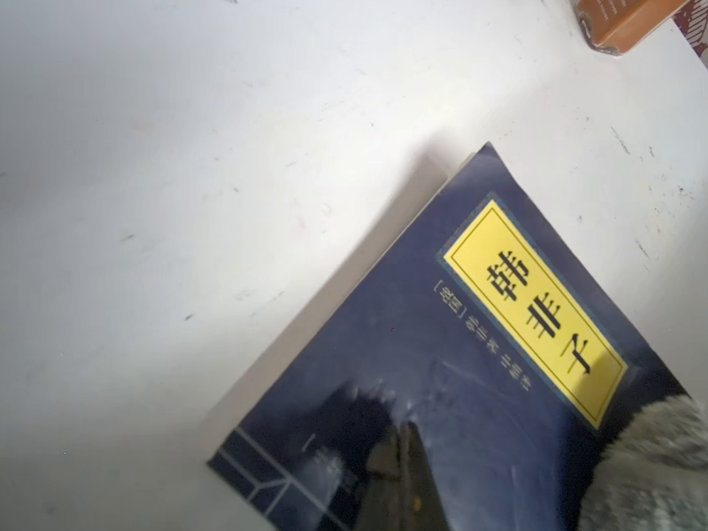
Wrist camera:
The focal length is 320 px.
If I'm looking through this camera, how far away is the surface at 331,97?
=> Approximately 12.8 cm.
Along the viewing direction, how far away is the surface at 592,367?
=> Approximately 12.1 cm.
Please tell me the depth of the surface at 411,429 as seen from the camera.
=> Approximately 9.0 cm.
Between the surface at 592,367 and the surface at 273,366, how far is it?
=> Approximately 12.2 cm.
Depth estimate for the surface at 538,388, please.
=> Approximately 11.4 cm.
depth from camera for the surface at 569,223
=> Approximately 15.9 cm.
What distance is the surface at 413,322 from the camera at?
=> Approximately 10.7 cm.
